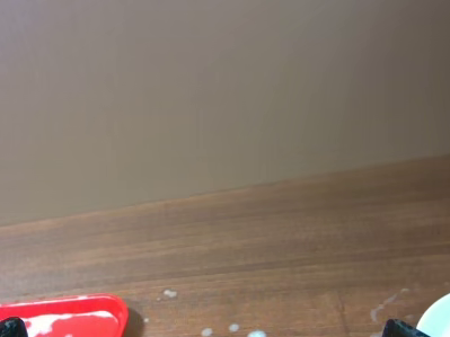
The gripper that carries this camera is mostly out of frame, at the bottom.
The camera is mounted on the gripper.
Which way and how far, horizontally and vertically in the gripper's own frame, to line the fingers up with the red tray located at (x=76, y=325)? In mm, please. 141 mm left, 217 mm down
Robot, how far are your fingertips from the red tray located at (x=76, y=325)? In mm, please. 348 mm
